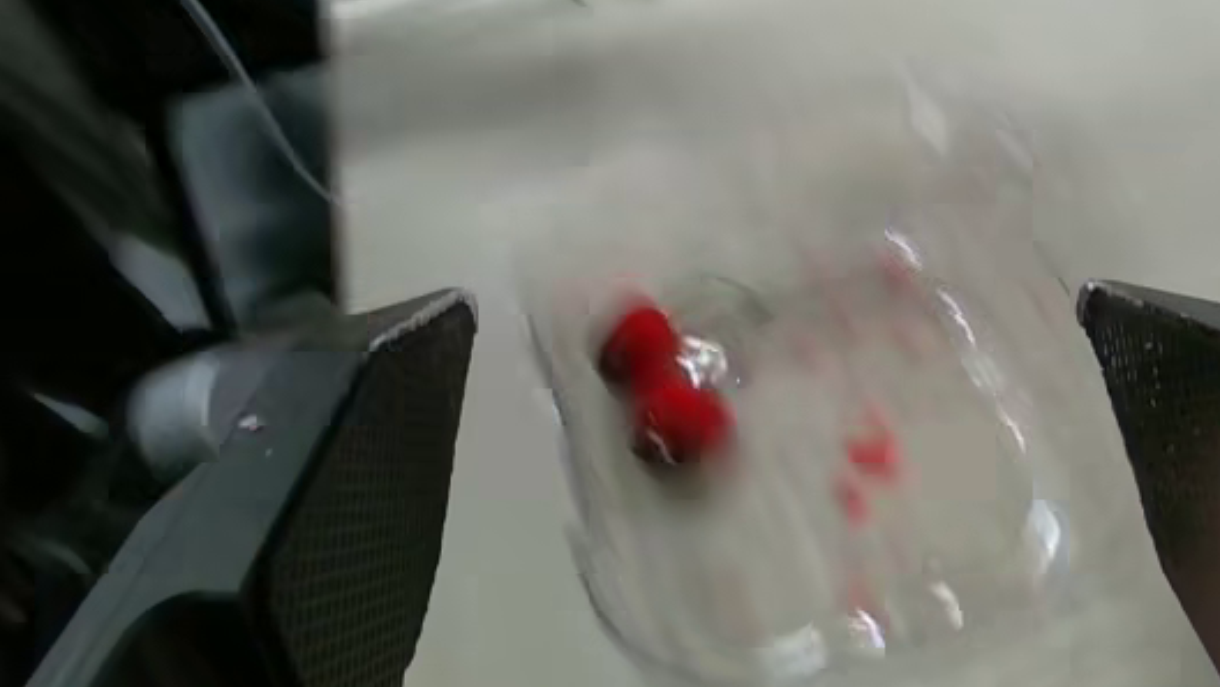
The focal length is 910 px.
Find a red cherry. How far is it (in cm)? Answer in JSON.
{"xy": [641, 345], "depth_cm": 30.2}
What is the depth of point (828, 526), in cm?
27.9
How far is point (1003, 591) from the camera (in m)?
0.260
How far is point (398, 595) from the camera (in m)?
0.075
